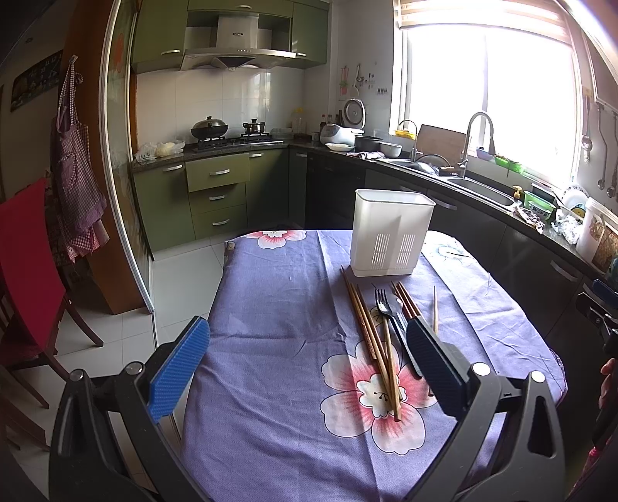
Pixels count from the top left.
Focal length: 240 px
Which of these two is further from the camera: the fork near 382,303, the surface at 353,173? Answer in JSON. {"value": "surface at 353,173"}
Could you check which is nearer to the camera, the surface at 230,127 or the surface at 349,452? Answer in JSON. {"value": "surface at 349,452"}
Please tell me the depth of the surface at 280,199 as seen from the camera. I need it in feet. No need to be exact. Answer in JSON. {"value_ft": 7}
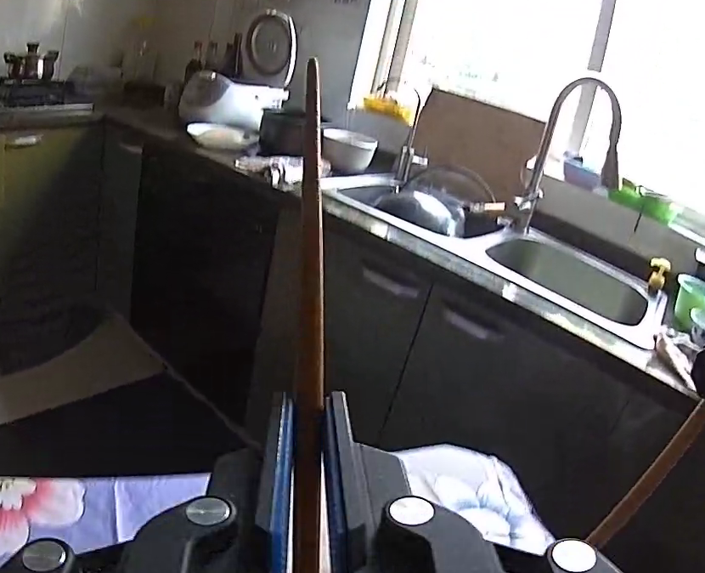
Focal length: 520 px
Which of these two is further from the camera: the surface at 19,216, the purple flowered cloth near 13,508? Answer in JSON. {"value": "surface at 19,216"}
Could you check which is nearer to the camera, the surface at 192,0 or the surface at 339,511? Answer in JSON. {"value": "surface at 339,511"}
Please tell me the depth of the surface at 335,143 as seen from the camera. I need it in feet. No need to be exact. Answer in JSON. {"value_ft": 4}
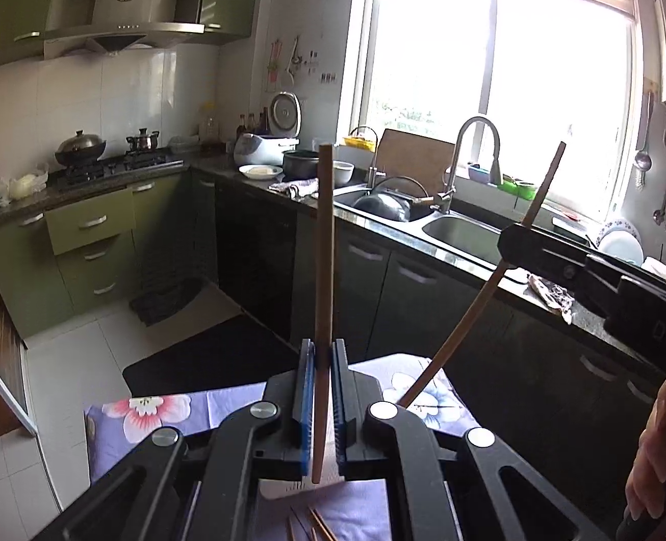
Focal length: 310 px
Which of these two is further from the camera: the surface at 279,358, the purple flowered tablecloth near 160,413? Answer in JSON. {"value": "surface at 279,358"}
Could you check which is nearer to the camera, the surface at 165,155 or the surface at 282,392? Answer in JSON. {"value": "surface at 282,392"}
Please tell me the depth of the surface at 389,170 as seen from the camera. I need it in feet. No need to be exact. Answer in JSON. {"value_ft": 5}
